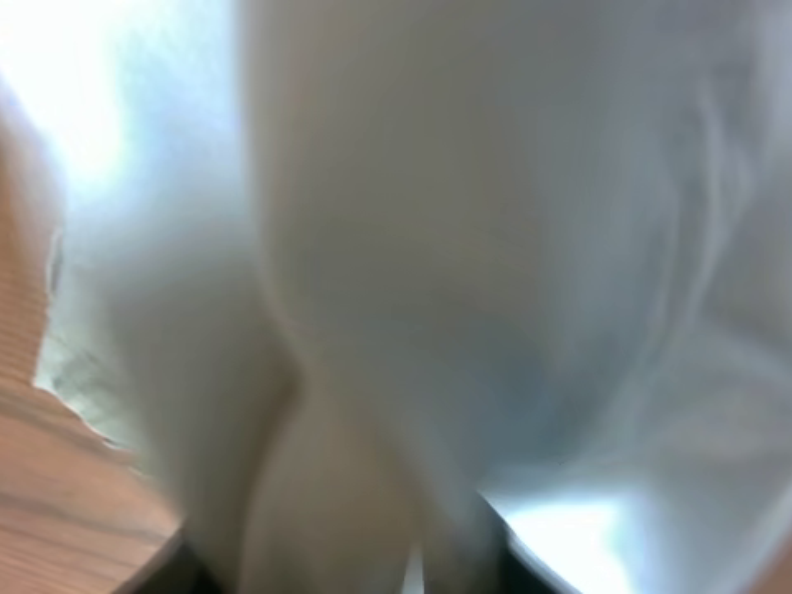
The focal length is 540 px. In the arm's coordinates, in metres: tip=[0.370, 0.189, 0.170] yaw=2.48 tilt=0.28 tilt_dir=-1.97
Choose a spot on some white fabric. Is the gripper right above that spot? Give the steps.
White fabric: at (456, 271)
Where the gripper would land: (356, 300)
Offset right in the picture ≈ 0.050 m
Offset up in the picture ≈ 0.015 m
Picture right, in the arm's axes = (cos(yaw), sin(yaw)) = (cos(2.48), sin(2.48)) = (-0.789, 0.614)
Picture up, in the arm's axes = (-sin(yaw), cos(yaw)) = (-0.614, -0.789)
Move = offset right × picture right + offset up × picture up = 0.050 × (-0.789, 0.614) + 0.015 × (-0.614, -0.789) = (-0.049, 0.019) m
Goal = tip + move = (0.370, 0.189) + (-0.049, 0.019) = (0.321, 0.208) m
Length of the move = √((-0.049)² + 0.019²) = 0.053 m
Lined up (within 0.02 m)? 0.053 ≥ 0.02, so no
